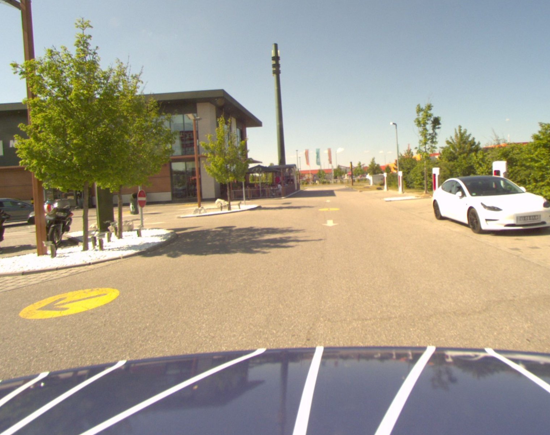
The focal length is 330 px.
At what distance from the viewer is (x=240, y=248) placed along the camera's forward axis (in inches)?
335

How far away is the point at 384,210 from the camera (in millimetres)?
15196

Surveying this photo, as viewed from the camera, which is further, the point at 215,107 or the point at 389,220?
the point at 215,107

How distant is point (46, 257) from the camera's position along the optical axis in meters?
8.99

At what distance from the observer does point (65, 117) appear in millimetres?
7426

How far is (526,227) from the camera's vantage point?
6.95m

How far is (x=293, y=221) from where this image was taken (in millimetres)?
12973

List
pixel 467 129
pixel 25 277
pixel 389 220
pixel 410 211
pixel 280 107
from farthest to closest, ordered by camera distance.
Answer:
pixel 280 107
pixel 467 129
pixel 410 211
pixel 389 220
pixel 25 277

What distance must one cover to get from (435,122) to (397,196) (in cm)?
587

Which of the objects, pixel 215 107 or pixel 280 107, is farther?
pixel 280 107

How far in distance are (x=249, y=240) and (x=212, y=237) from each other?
1564mm

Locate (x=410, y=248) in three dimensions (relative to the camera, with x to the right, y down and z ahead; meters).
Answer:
(3.10, 0.70, 7.23)

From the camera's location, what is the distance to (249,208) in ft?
66.2

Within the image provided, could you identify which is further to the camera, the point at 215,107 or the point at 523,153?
the point at 215,107

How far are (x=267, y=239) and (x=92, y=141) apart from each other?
476cm

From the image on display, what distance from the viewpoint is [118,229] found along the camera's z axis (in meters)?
9.95

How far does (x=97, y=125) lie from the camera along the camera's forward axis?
7653 mm

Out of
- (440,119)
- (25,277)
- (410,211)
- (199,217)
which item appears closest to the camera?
(25,277)

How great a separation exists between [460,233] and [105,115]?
930 centimetres

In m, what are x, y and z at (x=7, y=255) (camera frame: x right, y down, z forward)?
(-7.29, 0.96, 10.46)

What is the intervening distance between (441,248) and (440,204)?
3.71 m

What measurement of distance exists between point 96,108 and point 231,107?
2459 centimetres

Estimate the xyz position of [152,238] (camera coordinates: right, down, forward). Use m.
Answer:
(-3.51, 0.58, 10.51)
